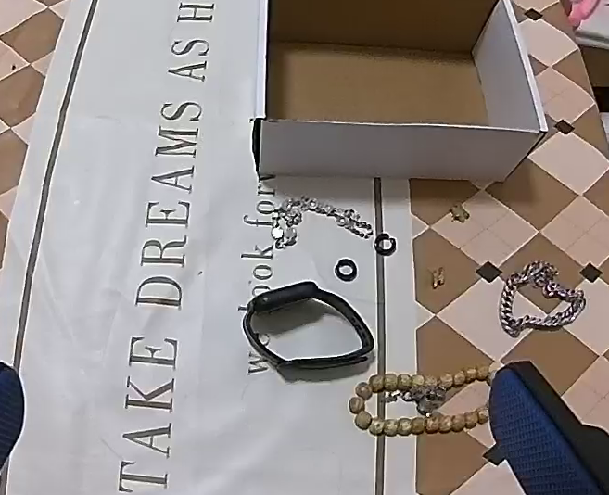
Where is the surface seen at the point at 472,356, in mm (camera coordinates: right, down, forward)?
(108, 71, 351)

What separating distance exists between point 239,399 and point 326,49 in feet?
0.864

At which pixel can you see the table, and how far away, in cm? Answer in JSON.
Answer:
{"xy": [82, 220], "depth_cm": 35.6}

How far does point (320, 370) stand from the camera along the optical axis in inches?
13.37

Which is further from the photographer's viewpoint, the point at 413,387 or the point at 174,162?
the point at 174,162

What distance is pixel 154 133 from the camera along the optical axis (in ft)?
1.256

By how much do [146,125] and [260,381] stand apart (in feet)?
0.635

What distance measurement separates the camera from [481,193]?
0.392 m

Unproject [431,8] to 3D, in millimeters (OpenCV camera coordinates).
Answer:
(96, -172, 385)

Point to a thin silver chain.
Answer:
[298, 207]

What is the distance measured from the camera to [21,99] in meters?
0.383

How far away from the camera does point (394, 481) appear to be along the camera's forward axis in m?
0.320

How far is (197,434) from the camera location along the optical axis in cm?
31.9

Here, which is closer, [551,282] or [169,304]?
[169,304]

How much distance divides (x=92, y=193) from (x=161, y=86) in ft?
0.317

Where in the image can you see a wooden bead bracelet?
(421, 400)

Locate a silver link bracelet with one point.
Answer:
(541, 298)

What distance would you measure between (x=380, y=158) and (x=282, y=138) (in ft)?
0.221

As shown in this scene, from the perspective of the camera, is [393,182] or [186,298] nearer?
[186,298]

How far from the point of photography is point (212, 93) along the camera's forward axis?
39.9cm

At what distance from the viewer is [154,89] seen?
395 mm

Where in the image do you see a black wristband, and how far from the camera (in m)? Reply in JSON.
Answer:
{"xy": [310, 326], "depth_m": 0.348}
